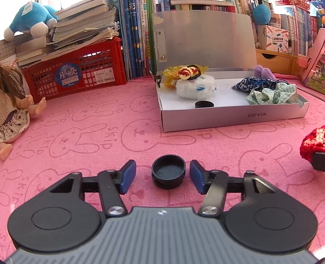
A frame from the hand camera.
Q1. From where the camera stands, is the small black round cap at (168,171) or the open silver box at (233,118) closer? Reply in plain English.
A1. Of the small black round cap at (168,171) and the open silver box at (233,118), nearest the camera position is the small black round cap.

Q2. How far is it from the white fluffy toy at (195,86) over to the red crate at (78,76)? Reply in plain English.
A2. The straight-line distance between the white fluffy toy at (195,86) and the red crate at (78,76) is 35.3 centimetres.

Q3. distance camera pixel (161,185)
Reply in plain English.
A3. Relative to the camera, pixel (161,185) sits at a depth of 14.8 centimetres.

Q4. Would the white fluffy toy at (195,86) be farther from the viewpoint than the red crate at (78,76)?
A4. nope

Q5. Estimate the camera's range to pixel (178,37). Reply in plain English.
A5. From where the picture was taken, pixel (178,37) is about 38.6 centimetres away.

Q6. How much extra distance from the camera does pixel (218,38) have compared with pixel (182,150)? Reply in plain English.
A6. The difference in camera distance, pixel (218,38) minus pixel (182,150), is 19.2 centimetres.

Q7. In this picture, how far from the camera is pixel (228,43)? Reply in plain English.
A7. Pixel (228,43) appears at a camera distance of 38.9 centimetres.

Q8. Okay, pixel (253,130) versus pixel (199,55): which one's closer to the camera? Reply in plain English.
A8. In the depth comparison of pixel (253,130) and pixel (199,55), the closer one is pixel (253,130).

